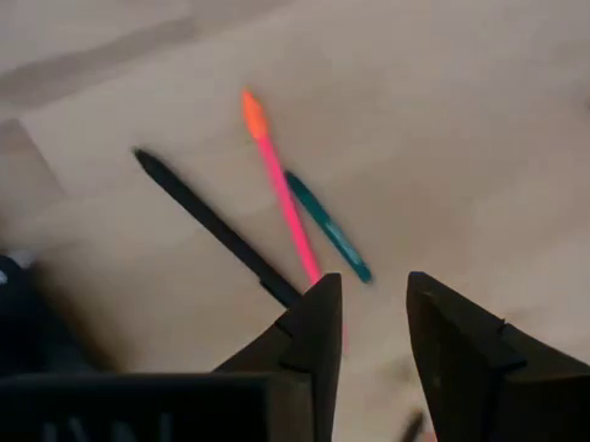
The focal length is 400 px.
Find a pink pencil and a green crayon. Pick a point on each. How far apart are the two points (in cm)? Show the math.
Pink pencil: pixel (284, 203), depth ≈ 24.0 cm
Green crayon: pixel (328, 227), depth ≈ 24.5 cm
Gap across the image ≈ 3.0 cm
Depth gap = 24.5 - 24.0 = 0.5 cm
Distance = √(gap across the image² + depth gap²) = √(3.0² + 0.5²) = 3.0 cm
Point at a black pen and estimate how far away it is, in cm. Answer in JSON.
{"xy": [212, 227], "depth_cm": 23.6}
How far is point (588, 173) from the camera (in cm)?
25.3
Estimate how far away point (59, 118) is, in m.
0.21
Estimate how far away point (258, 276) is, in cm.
25.3
